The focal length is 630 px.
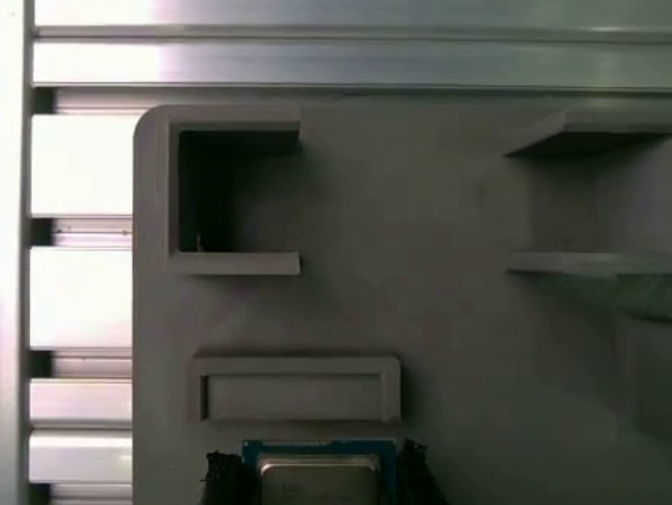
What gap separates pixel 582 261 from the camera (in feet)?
0.494

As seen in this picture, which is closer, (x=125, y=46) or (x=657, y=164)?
(x=657, y=164)

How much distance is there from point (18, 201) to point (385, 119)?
113 millimetres

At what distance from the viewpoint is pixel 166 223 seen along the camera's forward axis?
0.140 m

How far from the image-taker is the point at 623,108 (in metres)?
0.198

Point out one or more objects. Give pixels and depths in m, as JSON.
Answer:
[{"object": "grey plastic fixture block", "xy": [439, 336], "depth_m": 0.186}]

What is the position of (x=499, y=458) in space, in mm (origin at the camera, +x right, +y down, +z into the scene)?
(47, 60, 188)

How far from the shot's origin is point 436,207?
18.6 centimetres

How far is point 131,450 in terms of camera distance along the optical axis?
0.588 ft

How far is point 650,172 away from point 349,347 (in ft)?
0.300

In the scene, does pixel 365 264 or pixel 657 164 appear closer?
pixel 657 164

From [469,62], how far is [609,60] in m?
0.044

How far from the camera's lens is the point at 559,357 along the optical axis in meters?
0.190

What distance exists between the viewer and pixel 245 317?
18.1cm

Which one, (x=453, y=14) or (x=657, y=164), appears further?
(x=453, y=14)

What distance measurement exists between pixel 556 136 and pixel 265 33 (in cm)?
9.0

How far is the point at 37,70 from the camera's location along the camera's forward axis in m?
0.181

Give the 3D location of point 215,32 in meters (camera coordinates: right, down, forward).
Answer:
(-0.037, -0.068, 0.187)
